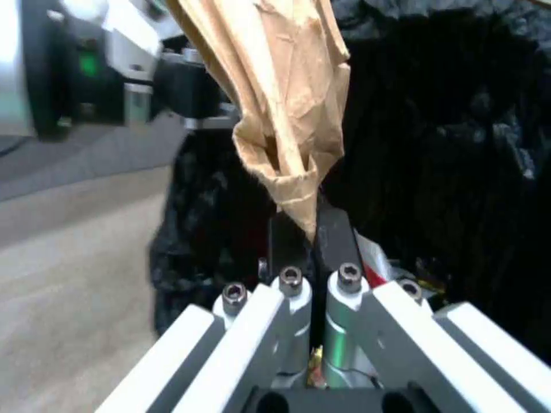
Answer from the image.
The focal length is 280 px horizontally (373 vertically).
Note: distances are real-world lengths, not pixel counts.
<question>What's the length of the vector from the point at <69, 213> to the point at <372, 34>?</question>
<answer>0.750 m</answer>
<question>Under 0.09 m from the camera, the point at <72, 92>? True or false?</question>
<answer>false</answer>
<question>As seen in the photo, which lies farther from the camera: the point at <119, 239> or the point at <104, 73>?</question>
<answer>the point at <119, 239></answer>
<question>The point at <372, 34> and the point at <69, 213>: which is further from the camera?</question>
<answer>the point at <69, 213></answer>
